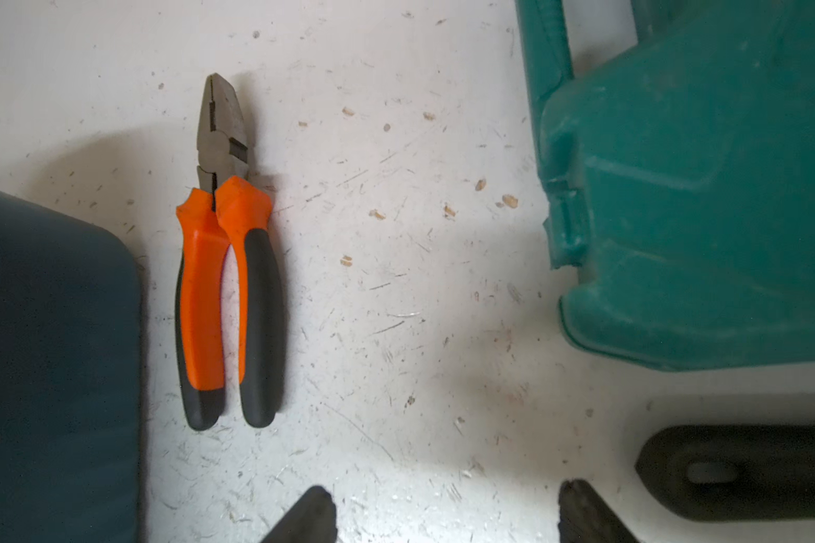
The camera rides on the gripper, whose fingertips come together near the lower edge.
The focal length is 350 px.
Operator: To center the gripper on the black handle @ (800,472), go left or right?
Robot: right
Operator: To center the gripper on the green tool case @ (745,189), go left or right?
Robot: right
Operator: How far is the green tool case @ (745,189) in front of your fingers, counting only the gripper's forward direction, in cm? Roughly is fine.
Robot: about 2 cm
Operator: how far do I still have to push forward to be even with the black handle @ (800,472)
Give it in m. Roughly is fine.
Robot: about 0.01 m
